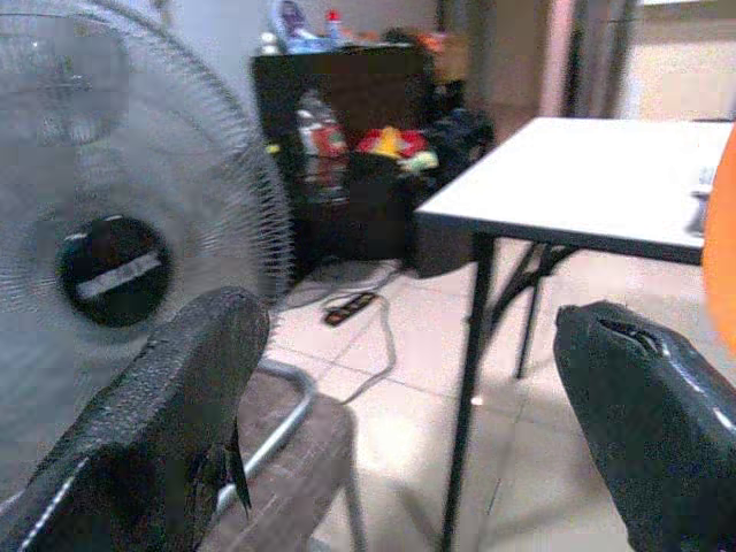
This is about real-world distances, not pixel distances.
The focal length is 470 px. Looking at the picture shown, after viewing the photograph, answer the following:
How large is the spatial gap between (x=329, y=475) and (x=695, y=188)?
0.60 metres

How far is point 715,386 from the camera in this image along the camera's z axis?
0.07 metres

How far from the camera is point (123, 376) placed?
6.9cm

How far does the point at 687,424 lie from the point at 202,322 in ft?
0.24

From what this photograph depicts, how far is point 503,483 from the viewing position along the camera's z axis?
2.883ft

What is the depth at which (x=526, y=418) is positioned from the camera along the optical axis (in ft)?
3.23

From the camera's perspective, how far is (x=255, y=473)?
566 millimetres

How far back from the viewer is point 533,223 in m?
0.52

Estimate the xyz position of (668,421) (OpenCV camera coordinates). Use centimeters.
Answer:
(4.3, 2.1, 6.6)

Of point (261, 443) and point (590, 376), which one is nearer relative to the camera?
point (590, 376)

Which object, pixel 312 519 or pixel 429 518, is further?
pixel 429 518

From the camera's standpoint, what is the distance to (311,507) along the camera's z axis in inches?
23.37

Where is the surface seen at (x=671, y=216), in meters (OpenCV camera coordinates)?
(0.330, -0.066, 0.510)

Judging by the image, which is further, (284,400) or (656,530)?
(284,400)

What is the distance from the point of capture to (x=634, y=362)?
7.4 centimetres

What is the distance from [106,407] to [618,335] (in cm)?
8.0

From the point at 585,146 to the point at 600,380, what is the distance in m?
0.85

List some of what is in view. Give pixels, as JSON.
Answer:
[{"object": "dark cabinet", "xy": [366, 207]}]
